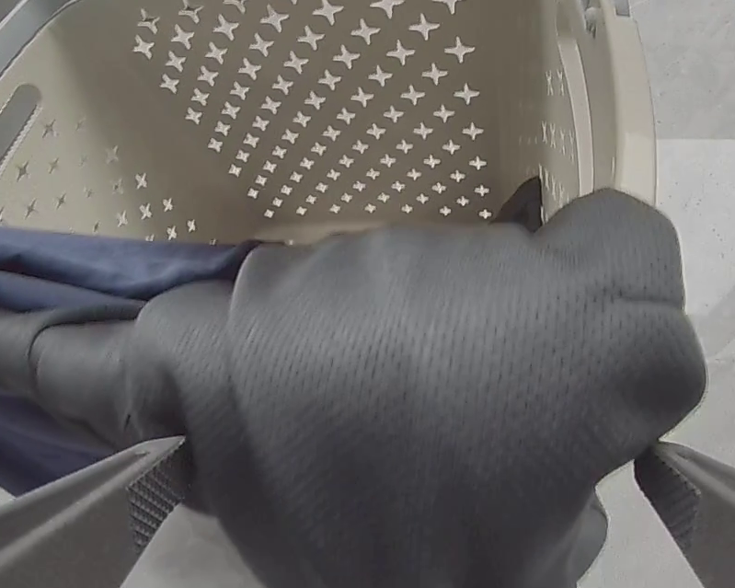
[request] From the camera's point of view, how much farther is point column 482, row 140 than point column 21, row 391?
a: 18cm b: 39cm
[reply] a
[request] What's the camera's distance to point column 162, row 122?
a: 39cm b: 25cm c: 60cm
[reply] a
[request] Of point column 117, row 46 and point column 384, row 2, which sits deeper in the scene?
a: point column 384, row 2 b: point column 117, row 46
[reply] b
[request] Could you estimate how far point column 44, row 143 is from the camera?
a: 31cm b: 61cm c: 227cm d: 117cm
[reply] a
[request] Checking: how far is point column 44, row 143 from point column 384, row 2?
a: 13cm b: 40cm c: 27cm d: 19cm
[reply] c
[request] Could you work out the distance between point column 21, row 391 and point column 482, row 140?
a: 33cm b: 20cm
[reply] a
[request] Report the depth value at point column 110, row 102.
a: 35cm b: 56cm
[reply] a
